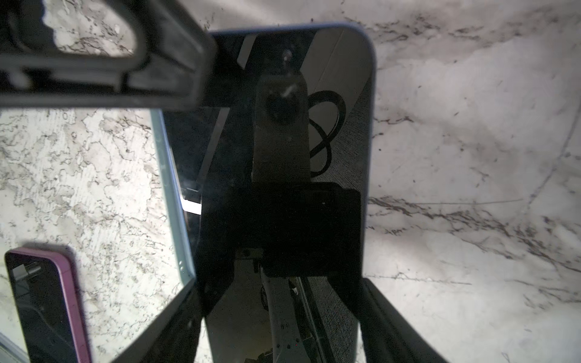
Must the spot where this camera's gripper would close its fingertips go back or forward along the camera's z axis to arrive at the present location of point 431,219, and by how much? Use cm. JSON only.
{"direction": "forward", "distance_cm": 2.9}

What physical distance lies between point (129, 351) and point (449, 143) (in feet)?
0.538

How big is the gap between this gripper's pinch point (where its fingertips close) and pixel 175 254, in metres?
0.110

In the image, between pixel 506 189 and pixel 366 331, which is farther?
pixel 506 189

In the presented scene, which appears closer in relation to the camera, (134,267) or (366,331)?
(366,331)

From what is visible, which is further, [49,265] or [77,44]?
[49,265]

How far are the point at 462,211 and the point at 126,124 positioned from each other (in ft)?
0.772

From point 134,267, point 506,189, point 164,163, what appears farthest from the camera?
point 134,267

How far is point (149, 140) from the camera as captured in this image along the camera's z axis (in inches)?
6.06

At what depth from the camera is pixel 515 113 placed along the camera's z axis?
0.354 ft

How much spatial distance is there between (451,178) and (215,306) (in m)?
0.140

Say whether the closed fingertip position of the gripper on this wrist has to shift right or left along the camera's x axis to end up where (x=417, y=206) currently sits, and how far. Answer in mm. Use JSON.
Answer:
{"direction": "right", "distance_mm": 84}

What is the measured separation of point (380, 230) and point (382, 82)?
3.34 inches

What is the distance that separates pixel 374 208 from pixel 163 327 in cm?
11.9

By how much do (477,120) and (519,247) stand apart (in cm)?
7.3

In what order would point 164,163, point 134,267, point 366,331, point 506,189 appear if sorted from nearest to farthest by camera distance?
point 366,331 → point 506,189 → point 164,163 → point 134,267

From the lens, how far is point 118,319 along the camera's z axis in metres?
0.187

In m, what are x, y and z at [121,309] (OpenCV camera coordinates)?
(-0.146, 0.114, 0.184)

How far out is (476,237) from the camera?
12.0cm

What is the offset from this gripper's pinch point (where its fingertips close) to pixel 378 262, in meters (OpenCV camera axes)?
(0.064, 0.004, 0.039)

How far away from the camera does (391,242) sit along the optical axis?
0.425 ft

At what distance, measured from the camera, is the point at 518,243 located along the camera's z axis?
0.380ft

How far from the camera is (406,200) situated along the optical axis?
0.124 metres

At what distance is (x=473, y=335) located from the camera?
12.8cm

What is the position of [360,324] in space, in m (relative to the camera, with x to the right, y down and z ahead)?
(0.036, 0.065, 0.093)

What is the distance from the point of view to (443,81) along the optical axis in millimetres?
112

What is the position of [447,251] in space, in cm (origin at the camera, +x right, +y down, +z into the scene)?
(10.1, 4.4, 12.4)
